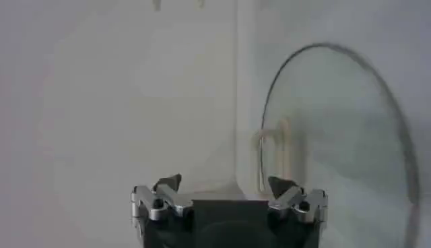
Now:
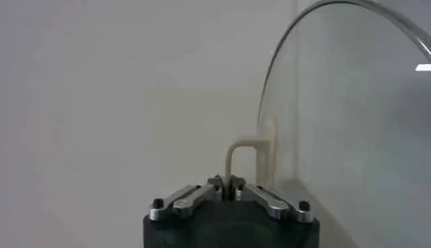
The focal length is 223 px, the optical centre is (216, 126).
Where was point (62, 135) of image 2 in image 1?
out of view
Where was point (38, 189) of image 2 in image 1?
out of view
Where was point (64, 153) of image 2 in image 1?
out of view
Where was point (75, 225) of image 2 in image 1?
out of view
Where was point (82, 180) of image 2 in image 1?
out of view
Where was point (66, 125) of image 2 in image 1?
out of view
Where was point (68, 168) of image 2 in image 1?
out of view
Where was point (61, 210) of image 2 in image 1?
out of view
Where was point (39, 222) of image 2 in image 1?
out of view
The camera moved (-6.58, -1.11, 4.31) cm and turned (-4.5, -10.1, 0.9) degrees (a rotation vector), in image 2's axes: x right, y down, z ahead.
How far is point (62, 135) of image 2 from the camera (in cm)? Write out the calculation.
In image 1: out of view, so can't triangulate
Depth by eye ≈ 51.3 cm
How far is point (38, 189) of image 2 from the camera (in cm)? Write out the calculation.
In image 1: out of view, so can't triangulate
Depth by eye ≈ 52.5 cm
